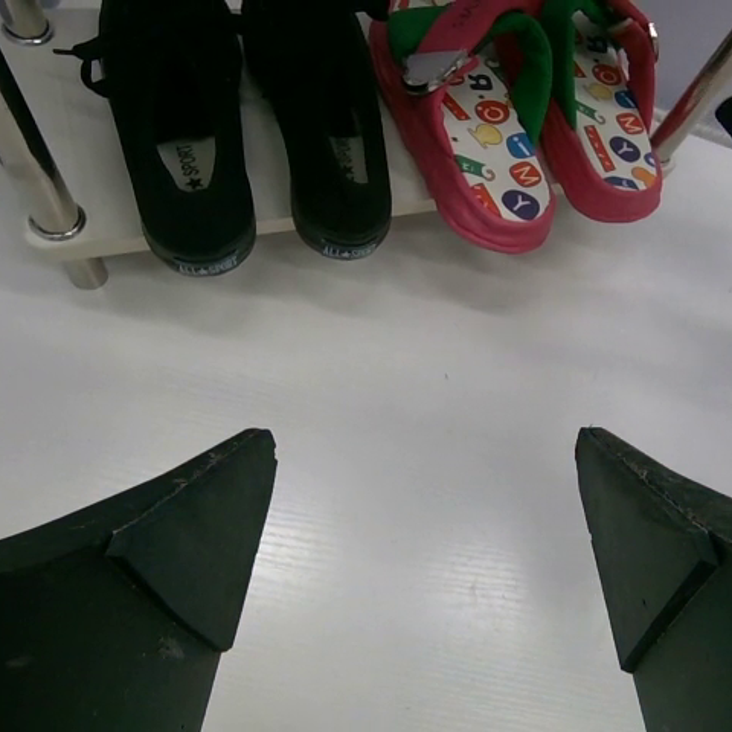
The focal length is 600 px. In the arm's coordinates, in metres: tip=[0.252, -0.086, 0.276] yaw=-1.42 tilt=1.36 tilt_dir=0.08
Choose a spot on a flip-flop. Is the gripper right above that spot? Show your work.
Flip-flop: pixel (598, 151)
Going straight down, the gripper lands at: (327, 578)
Offset right in the image ≈ 0.167 m
Offset up in the image ≈ 0.295 m
Image right, in the arm's axes = (cos(yaw), sin(yaw)) = (cos(-1.42), sin(-1.42)) = (0.150, -0.989)
Image up, in the arm's axes = (-sin(yaw), cos(yaw)) = (0.989, 0.150)
Move = offset right × image right + offset up × image up = 0.167 × (0.150, -0.989) + 0.295 × (0.989, 0.150) = (0.317, -0.121) m
Goal = tip + move = (0.252, -0.086) + (0.317, -0.121) = (0.569, -0.207) m
Distance to move = √(0.317² + (-0.121)²) = 0.339 m
Lined up (within 0.02 m)? 0.339 ≥ 0.02, so no
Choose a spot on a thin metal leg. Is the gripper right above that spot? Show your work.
Thin metal leg: pixel (86, 273)
Going straight down, the gripper lands at: (327, 578)
Offset right in the image ≈ -0.178 m
Offset up in the image ≈ 0.187 m
Image right, in the arm's axes = (cos(yaw), sin(yaw)) = (cos(-1.42), sin(-1.42)) = (0.150, -0.989)
Image up, in the arm's axes = (-sin(yaw), cos(yaw)) = (0.989, 0.150)
Move = offset right × image right + offset up × image up = -0.178 × (0.150, -0.989) + 0.187 × (0.989, 0.150) = (0.158, 0.204) m
Goal = tip + move = (0.252, -0.086) + (0.158, 0.204) = (0.410, 0.118) m
Distance to move = √(0.158² + 0.204²) = 0.258 m
Lined up (within 0.02 m)? 0.258 ≥ 0.02, so no
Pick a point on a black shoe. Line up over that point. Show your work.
Black shoe: pixel (171, 60)
Going straight down, the gripper lands at: (327, 578)
Offset right in the image ≈ -0.127 m
Offset up in the image ≈ 0.276 m
Image right, in the arm's axes = (cos(yaw), sin(yaw)) = (cos(-1.42), sin(-1.42)) = (0.150, -0.989)
Image up, in the arm's axes = (-sin(yaw), cos(yaw)) = (0.989, 0.150)
Move = offset right × image right + offset up × image up = -0.127 × (0.150, -0.989) + 0.276 × (0.989, 0.150) = (0.254, 0.167) m
Goal = tip + move = (0.252, -0.086) + (0.254, 0.167) = (0.506, 0.081) m
Distance to move = √(0.254² + 0.167²) = 0.304 m
Lined up before the move (within 0.02 m)? 0.304 ≥ 0.02, so no
